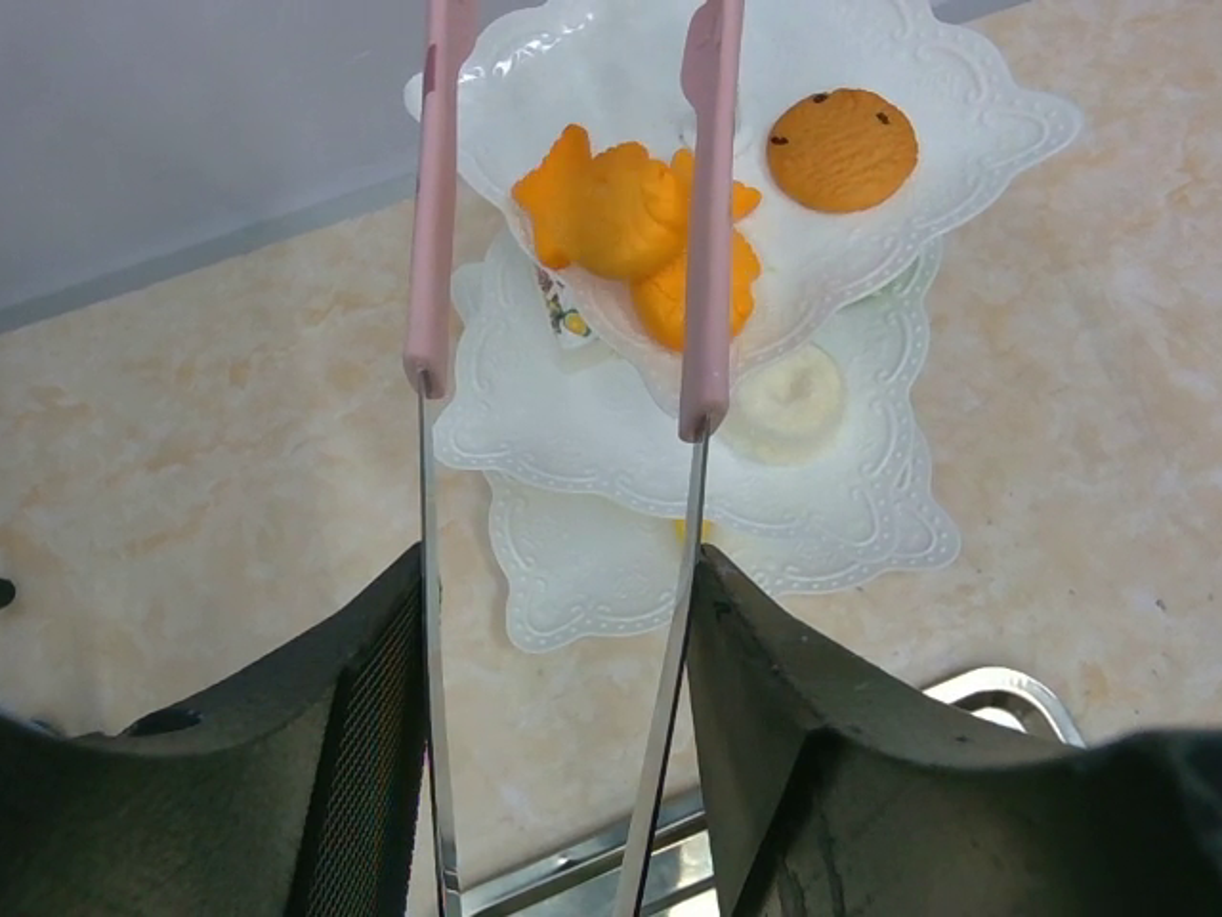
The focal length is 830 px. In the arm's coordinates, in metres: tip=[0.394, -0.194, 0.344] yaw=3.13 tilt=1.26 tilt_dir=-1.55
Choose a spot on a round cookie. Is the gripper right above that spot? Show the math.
Round cookie: at (844, 151)
Spot straight below the gripper: (625, 718)
Offset right in the picture ≈ 0.077 m
Offset up in the picture ≈ 0.138 m
Picture right, in the arm's axes = (cos(yaw), sin(yaw)) = (cos(3.13), sin(3.13)) = (-1.000, 0.012)
Picture up, in the arm's axes = (-sin(yaw), cos(yaw)) = (-0.012, -1.000)
Move = offset right × picture right + offset up × picture up = 0.077 × (-1.000, 0.012) + 0.138 × (-0.012, -1.000) = (-0.079, -0.137) m
Goal = tip + move = (0.394, -0.194) + (-0.079, -0.137) = (0.315, -0.331) m
Distance to move = √((-0.079)² + (-0.137)²) = 0.158 m
Lined up (within 0.02 m)? 0.158 ≥ 0.02, so no
